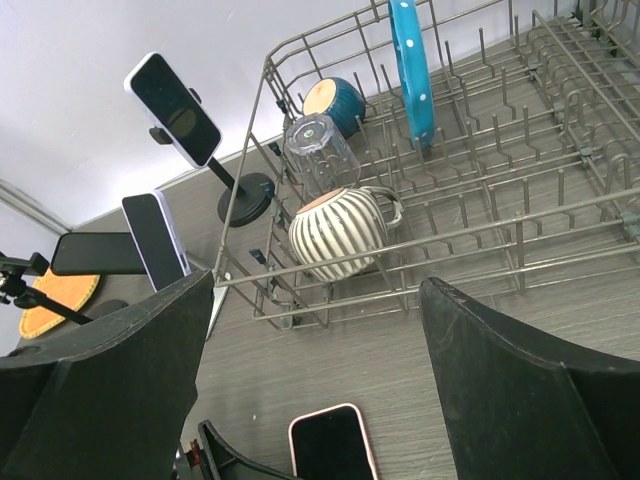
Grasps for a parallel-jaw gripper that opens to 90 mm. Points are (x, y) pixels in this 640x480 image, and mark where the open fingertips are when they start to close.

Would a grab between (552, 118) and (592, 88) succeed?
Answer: No

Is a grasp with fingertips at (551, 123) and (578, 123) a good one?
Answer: Yes

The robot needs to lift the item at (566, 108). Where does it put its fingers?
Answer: [[544, 104], [601, 103]]

